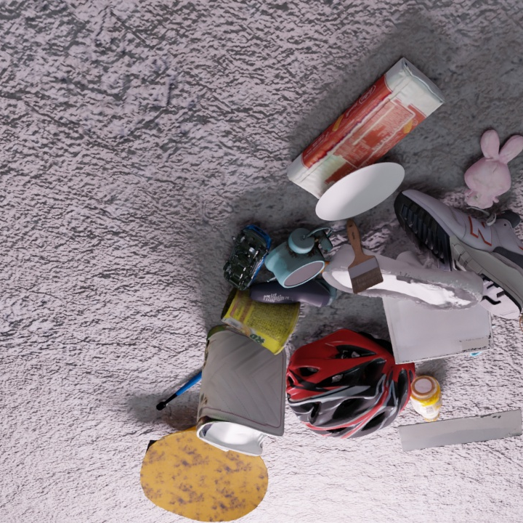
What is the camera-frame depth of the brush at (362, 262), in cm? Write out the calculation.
Edges: (350, 219), (367, 289)
True span across the line of sight ≈ 10.4 cm
Apparent span = √((367 - 350)² + (289 - 219)²) = 72 px
Focal length ≈ 670 px
Distance from the camera = focal length · true span / apparent span = 670 · 10.4 / 72 = 96.8 cm
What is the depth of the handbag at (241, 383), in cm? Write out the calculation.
Edges: (241, 334), (242, 453)
True span across the line of sight ≈ 20.5 cm
Apparent span = √((242 - 241)² + (453 - 334)²) = 119 px
Distance from the camera = focal length · true span / apparent span = 670 · 20.5 / 119 = 115.4 cm
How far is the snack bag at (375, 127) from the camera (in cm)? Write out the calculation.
Edges: (303, 189), (427, 77)
True span across the line of sight ≈ 21.9 cm
Apparent span = √((427 - 303)² + (189 - 77)²) = 167 px
Distance from the camera = focal length · true span / apparent span = 670 · 21.9 / 167 = 87.9 cm
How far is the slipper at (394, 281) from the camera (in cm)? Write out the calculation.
Edges: (327, 264), (480, 300)
True span across the line of sight ≈ 22.7 cm
Apparent span = √((480 - 327)² + (300 - 264)²) = 157 px
Distance from the camera = focal length · true span / apparent span = 670 · 22.7 / 157 = 96.9 cm
